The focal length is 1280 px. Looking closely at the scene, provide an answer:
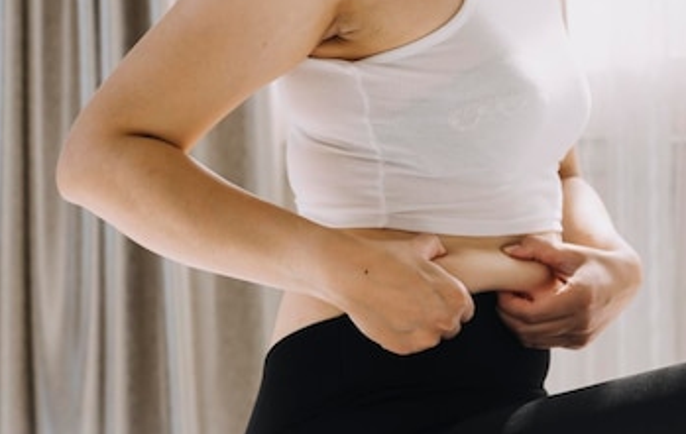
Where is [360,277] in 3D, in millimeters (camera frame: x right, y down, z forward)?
(13, 45, 951)

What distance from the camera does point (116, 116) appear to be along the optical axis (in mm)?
993

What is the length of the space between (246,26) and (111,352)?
5.36 feet

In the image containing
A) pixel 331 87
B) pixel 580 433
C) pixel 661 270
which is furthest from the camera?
pixel 661 270

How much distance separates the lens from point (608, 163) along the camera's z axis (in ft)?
7.68

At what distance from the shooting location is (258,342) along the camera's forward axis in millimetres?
2513

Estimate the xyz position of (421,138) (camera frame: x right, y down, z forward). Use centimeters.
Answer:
(7, -7, 110)

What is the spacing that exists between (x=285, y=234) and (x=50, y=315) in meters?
1.71

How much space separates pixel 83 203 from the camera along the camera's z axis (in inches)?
40.4

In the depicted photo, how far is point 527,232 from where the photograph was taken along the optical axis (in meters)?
1.17

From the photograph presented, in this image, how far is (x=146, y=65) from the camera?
995mm

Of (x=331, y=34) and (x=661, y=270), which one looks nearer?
(x=331, y=34)

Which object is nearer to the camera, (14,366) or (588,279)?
(588,279)

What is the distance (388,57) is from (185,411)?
61.1 inches

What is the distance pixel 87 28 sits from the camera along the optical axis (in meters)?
2.56

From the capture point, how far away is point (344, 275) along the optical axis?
3.12 feet

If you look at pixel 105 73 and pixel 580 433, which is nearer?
pixel 580 433

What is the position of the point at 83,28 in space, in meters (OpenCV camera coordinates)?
(-0.50, -0.37, 2.56)

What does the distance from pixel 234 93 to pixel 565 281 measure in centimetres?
35

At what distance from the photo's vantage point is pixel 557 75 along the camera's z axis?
1.19 metres

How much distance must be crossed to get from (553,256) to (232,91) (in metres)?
0.33

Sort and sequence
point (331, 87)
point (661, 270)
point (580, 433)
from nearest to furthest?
point (580, 433) < point (331, 87) < point (661, 270)

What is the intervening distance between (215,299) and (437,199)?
147 cm
